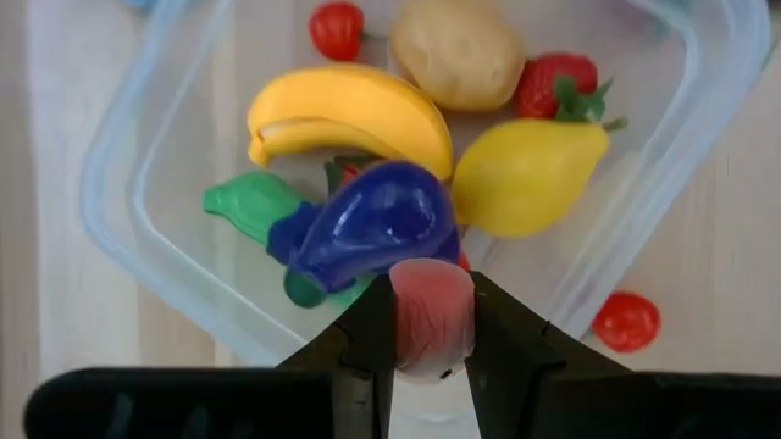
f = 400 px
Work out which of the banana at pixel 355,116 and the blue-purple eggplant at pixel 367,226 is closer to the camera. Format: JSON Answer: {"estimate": "blue-purple eggplant"}
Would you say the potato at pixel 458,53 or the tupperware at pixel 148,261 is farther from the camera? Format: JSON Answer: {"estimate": "tupperware"}
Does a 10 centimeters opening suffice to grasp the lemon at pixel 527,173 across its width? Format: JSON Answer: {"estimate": true}
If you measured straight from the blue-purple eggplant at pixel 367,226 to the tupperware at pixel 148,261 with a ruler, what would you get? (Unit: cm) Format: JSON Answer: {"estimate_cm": 15.3}
